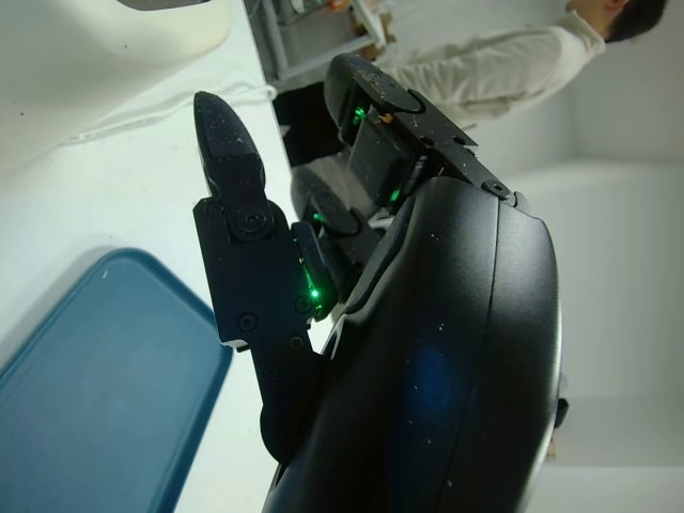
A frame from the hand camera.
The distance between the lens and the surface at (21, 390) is 0.184m.
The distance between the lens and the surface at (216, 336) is 0.327m.
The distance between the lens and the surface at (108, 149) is 0.262m.
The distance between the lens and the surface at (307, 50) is 2.607m.
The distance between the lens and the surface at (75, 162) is 0.237m.
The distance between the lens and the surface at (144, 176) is 0.290m.
